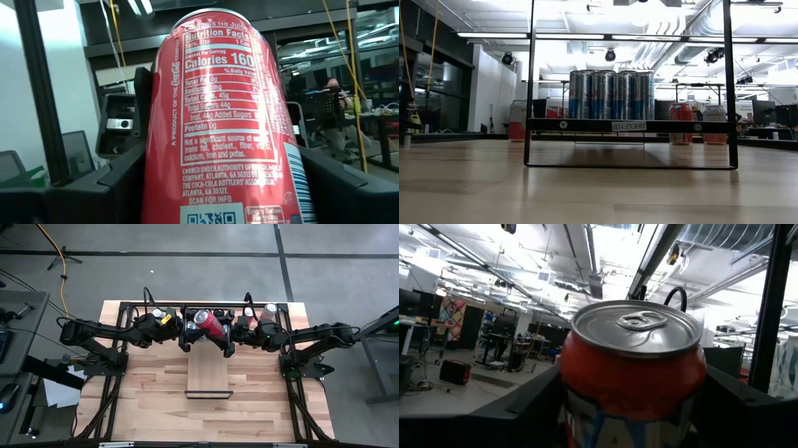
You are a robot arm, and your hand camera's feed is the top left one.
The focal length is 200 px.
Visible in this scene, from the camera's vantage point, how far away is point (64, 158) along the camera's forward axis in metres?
0.520

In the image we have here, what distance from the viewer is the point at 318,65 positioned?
3530 millimetres

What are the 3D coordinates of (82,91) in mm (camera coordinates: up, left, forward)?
(306, 1836, 3029)

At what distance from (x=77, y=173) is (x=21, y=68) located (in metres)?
1.527

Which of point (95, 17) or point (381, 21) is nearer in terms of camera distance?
point (95, 17)

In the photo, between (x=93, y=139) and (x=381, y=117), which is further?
(x=93, y=139)

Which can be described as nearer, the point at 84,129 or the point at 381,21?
the point at 84,129

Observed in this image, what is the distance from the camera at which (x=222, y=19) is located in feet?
0.316

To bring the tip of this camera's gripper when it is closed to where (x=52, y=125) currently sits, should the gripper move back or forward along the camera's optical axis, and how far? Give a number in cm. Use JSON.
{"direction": "forward", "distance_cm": 39.9}

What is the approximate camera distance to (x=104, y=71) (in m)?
3.091

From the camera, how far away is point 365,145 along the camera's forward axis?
2.842 metres

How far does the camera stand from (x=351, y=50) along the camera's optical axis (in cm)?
336.5

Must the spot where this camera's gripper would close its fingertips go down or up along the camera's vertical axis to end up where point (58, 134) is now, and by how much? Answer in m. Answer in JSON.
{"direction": "down", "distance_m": 0.041}

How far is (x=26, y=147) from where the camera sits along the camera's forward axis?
8.162 ft

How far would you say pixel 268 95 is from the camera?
0.270ft

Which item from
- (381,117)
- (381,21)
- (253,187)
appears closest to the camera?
(253,187)

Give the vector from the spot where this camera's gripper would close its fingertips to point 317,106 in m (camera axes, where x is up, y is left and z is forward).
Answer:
(0.081, -1.202, 2.018)

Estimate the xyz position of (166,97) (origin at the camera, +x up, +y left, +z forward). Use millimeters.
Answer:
(6, 15, 82)

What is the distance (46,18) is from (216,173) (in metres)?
3.587

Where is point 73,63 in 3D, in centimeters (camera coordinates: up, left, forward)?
(71.0, 189.0, 290.2)

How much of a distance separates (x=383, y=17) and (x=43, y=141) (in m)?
4.927

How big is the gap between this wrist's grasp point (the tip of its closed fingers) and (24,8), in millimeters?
636

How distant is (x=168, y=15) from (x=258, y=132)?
124.74 inches

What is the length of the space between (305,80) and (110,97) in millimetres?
3922

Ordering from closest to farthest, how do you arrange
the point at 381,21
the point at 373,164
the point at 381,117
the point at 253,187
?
the point at 253,187 → the point at 381,117 → the point at 373,164 → the point at 381,21

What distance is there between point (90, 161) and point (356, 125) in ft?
11.186

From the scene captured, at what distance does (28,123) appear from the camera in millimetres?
2573
